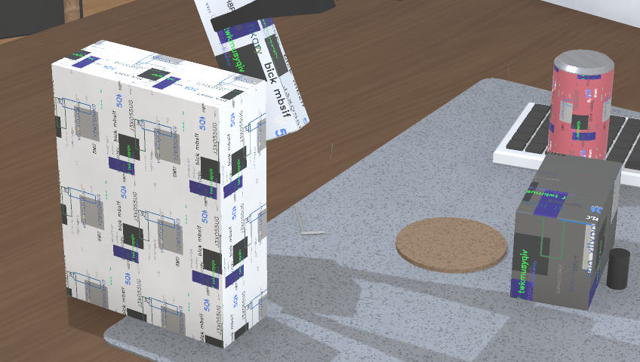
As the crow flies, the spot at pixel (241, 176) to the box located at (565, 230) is 0.27 metres.
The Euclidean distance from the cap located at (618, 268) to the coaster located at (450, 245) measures 0.15 metres.
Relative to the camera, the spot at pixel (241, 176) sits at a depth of 1.22 metres.
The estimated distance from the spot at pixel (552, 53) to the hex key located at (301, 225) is 0.52 metres.
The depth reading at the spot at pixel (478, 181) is 1.54 metres.
